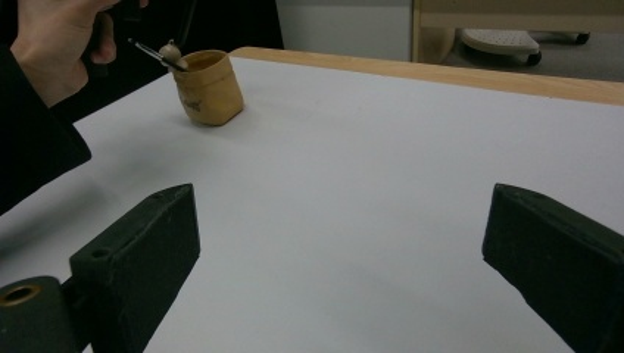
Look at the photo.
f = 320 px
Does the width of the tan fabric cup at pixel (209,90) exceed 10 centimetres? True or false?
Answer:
false
